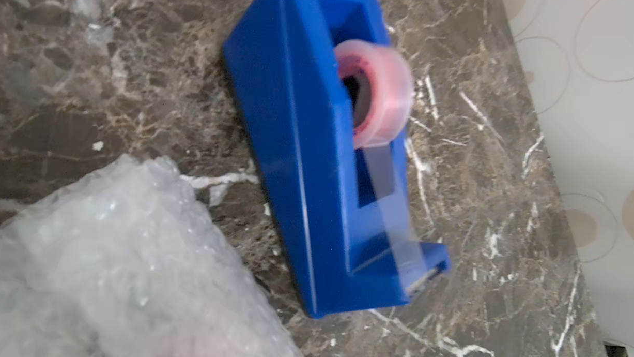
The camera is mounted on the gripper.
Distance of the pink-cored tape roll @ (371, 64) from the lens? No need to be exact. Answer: 15 centimetres
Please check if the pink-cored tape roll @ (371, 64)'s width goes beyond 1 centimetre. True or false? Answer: True
